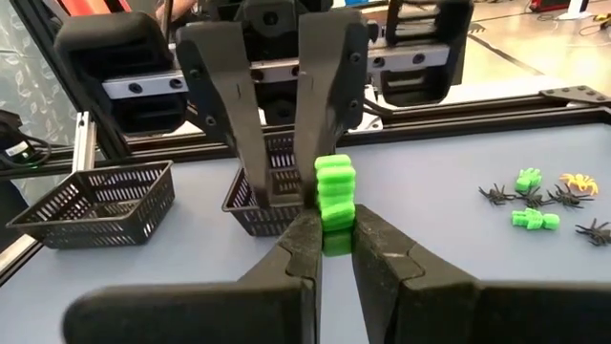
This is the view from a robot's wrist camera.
Prompt: How big a vertical shift, in the gripper's frame, aims the gripper at the small bright green trinket at pixel (335,195)? (in cm) Return JSON. Use signs: + is down.
Response: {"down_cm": -1.4}

Prompt: Say the depth of the small bright green trinket at pixel (335,195). (in cm) Return JSON.
Response: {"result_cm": 9.9}

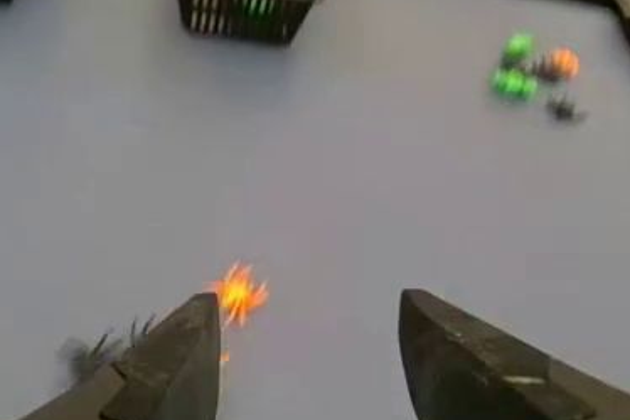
Prompt: Say the depth of the orange spider at pixel (241,294). (in cm) Return JSON.
Response: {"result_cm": 29.2}

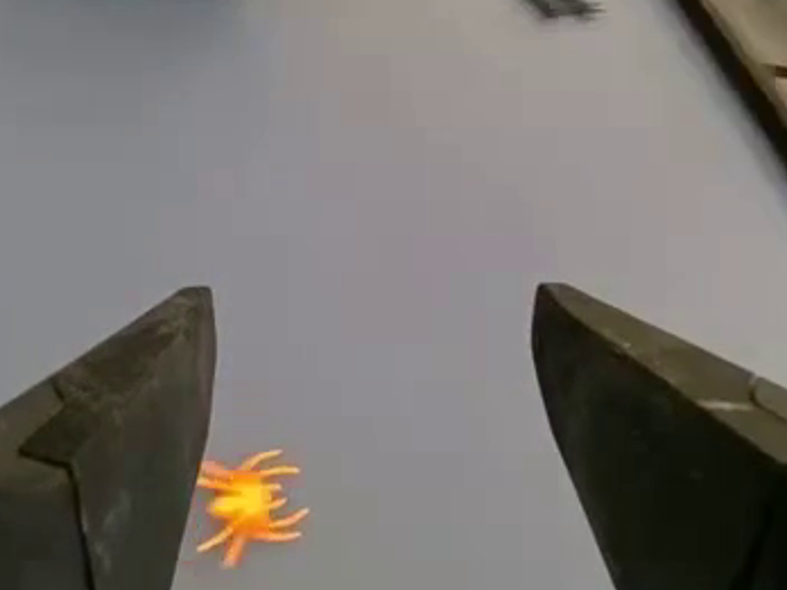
Prompt: Say the depth of the lone orange spider at pixel (245,496). (in cm) Return JSON.
Response: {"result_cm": 20.7}

